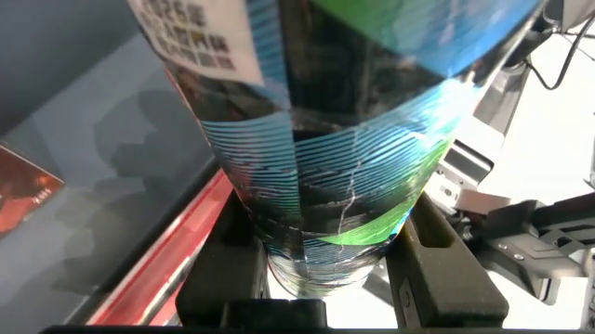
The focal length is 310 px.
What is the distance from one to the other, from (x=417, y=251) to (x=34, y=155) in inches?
9.08

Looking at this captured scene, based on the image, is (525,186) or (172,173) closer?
(172,173)

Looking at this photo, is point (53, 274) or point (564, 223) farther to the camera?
point (564, 223)

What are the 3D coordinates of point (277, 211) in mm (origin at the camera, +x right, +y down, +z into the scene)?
(-4, 9, 67)

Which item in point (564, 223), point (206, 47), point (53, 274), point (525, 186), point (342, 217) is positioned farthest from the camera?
point (525, 186)

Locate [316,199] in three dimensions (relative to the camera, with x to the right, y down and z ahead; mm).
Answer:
(4, 6, 61)

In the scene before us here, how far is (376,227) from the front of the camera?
74 millimetres

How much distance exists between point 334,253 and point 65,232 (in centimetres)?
18.6

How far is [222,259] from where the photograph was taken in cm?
7.9

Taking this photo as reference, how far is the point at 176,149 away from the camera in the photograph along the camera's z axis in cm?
21.9

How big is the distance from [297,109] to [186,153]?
195 mm

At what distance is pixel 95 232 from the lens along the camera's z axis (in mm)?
190

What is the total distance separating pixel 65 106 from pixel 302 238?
0.215 m

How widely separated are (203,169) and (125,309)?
10.4 cm

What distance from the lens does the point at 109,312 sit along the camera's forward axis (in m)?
0.188

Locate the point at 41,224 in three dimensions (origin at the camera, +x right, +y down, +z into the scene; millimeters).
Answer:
(-157, 32, 185)

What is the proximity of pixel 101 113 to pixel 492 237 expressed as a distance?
14.63 inches

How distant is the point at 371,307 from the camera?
0.323 meters

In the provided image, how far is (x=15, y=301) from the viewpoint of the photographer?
17.3 centimetres

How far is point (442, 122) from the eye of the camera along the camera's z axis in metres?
0.049

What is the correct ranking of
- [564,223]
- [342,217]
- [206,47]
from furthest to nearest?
[564,223]
[342,217]
[206,47]

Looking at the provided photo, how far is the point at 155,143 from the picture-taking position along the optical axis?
21.6cm

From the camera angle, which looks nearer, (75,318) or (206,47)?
(206,47)
